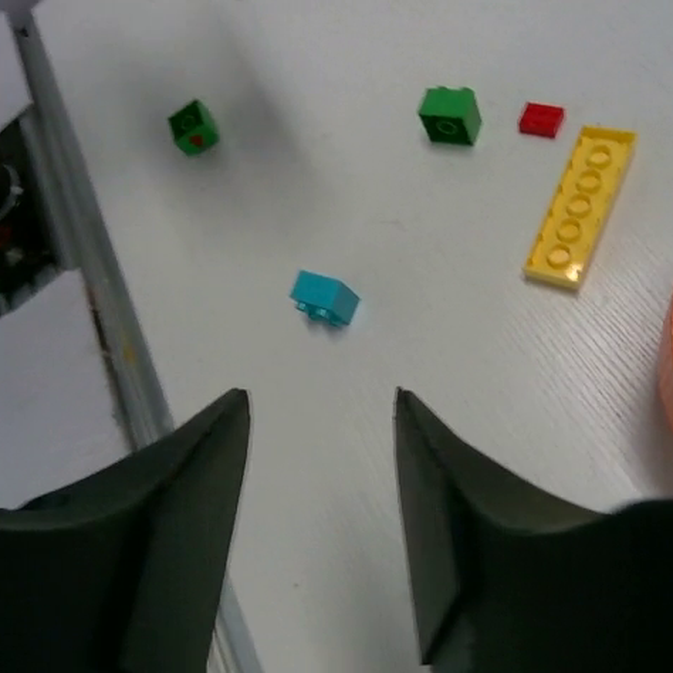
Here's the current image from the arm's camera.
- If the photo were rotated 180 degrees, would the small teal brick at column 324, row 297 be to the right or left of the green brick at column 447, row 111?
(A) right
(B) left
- A
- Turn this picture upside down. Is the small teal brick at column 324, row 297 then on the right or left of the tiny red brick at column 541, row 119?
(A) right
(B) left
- A
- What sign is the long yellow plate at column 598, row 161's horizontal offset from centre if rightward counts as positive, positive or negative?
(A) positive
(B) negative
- A
